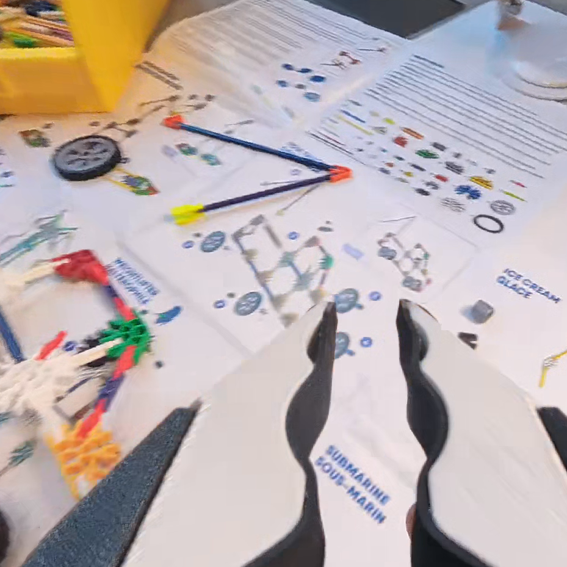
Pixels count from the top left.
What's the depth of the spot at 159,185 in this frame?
~36.9 centimeters.
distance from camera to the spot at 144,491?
~7.8 centimeters.
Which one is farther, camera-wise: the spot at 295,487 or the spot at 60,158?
The spot at 60,158.
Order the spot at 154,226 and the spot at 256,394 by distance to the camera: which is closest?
The spot at 256,394.
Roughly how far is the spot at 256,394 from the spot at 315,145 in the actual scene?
~29.7 centimeters.
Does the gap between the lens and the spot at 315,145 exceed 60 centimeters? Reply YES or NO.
NO.
